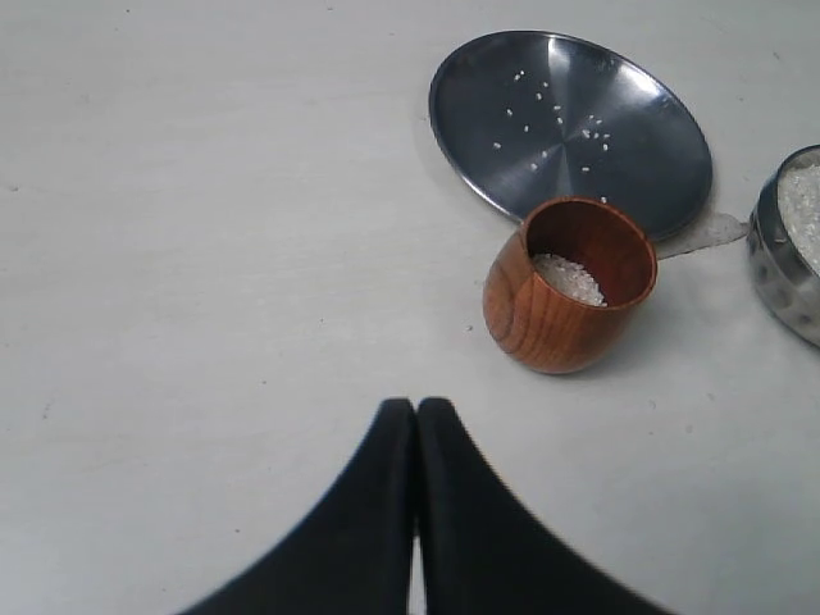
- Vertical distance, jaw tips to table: 188 millimetres
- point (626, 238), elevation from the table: 70 millimetres
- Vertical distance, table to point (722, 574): 0 millimetres
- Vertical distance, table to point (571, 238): 48 millimetres
